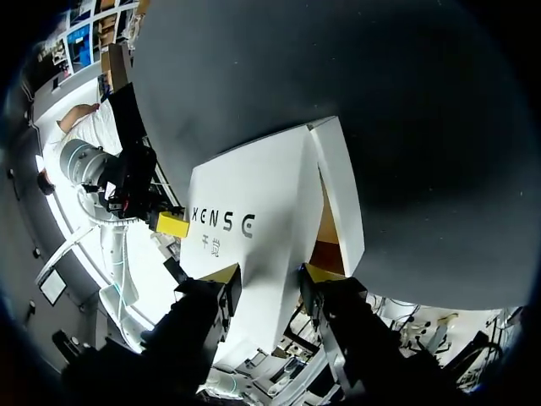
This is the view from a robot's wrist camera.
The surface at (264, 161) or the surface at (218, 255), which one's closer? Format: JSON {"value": "surface at (264, 161)"}
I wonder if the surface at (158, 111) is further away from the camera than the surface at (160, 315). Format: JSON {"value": false}
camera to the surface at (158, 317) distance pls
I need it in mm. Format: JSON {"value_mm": 2502}
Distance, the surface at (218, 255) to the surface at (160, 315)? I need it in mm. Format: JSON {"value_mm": 3943}
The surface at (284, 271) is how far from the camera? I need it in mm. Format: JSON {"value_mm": 104}
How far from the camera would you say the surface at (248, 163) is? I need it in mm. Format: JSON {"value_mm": 140}
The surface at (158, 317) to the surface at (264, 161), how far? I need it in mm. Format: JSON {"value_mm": 4061}
